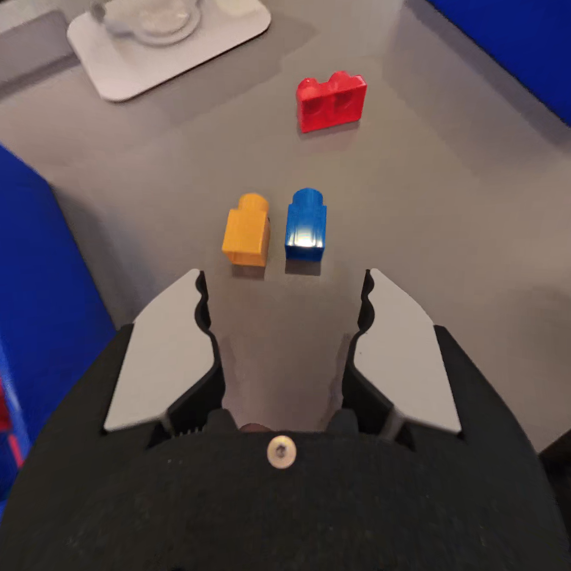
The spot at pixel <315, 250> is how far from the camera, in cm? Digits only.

19.1

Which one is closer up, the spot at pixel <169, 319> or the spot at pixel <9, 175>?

spot at pixel <169, 319>

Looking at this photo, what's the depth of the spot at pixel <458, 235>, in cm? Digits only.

21.4

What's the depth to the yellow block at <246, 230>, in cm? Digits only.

19.2

